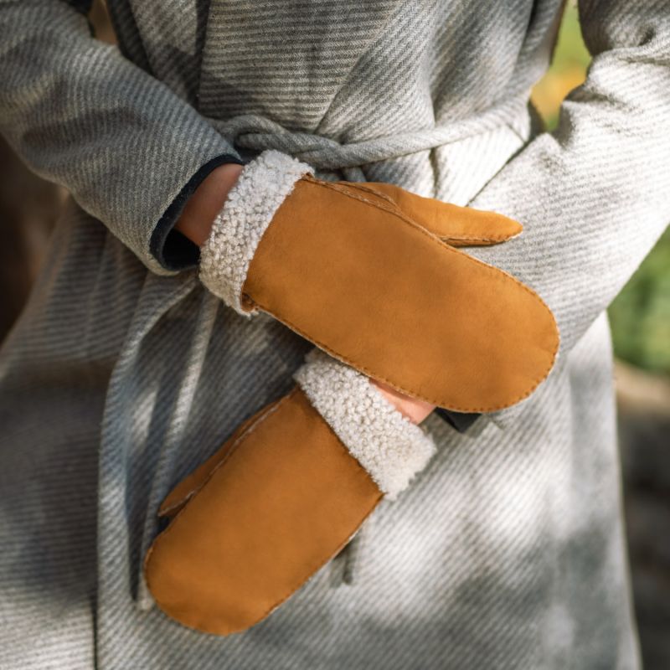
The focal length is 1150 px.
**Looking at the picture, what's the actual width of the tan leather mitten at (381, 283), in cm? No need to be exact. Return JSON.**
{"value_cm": 12}

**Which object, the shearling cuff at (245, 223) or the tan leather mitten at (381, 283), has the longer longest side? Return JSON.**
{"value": "tan leather mitten"}

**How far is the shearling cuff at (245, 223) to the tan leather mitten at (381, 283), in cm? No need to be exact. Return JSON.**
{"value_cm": 10}

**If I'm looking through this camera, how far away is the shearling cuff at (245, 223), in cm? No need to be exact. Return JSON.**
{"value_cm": 79}

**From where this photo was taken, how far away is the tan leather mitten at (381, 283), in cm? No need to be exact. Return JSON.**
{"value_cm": 78}

